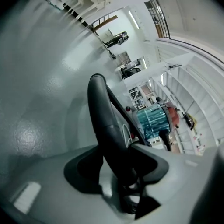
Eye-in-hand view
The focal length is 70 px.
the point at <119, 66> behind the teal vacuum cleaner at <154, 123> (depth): 406cm
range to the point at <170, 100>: 94cm
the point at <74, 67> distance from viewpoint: 24cm
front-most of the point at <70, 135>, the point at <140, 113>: the point at <70, 135>
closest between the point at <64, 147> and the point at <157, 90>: the point at <64, 147>
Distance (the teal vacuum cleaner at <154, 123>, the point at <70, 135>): 54cm
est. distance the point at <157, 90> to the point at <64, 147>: 197cm
